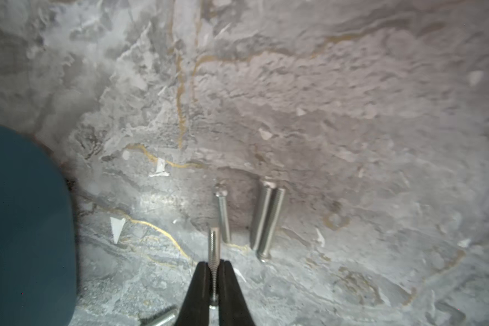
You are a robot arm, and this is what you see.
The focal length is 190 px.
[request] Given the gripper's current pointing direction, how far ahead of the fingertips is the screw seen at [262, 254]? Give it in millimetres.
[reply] The screw seen at [262, 254] is 13 mm ahead.
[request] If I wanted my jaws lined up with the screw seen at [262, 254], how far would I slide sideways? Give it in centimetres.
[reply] Best guess: 2.6 cm to the right.
